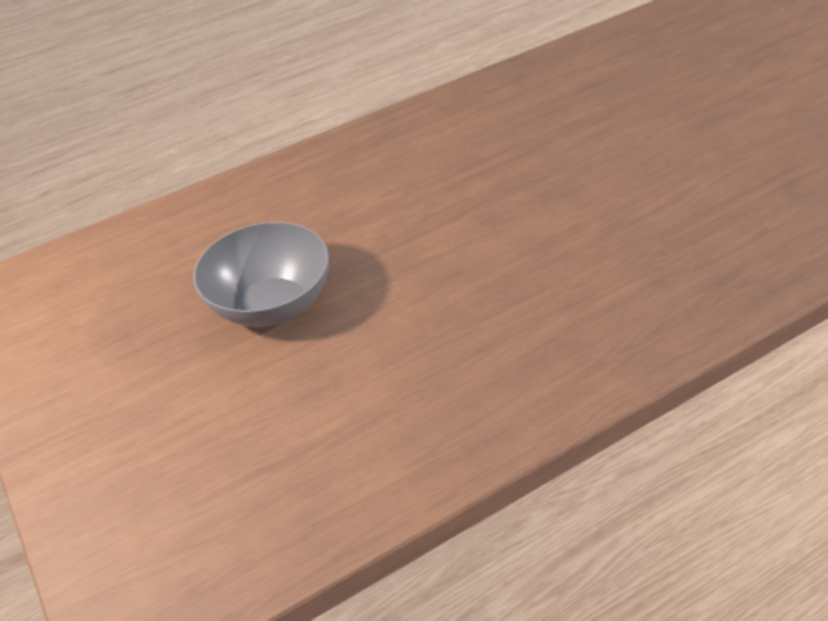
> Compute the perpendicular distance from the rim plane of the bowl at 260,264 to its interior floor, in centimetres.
4.6cm
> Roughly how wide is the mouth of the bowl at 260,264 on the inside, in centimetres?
12.2cm
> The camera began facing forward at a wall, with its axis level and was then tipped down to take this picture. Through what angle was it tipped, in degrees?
44 degrees
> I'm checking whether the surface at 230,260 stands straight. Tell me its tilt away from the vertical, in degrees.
31 degrees
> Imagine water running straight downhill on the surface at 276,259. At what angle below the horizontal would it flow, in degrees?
48 degrees
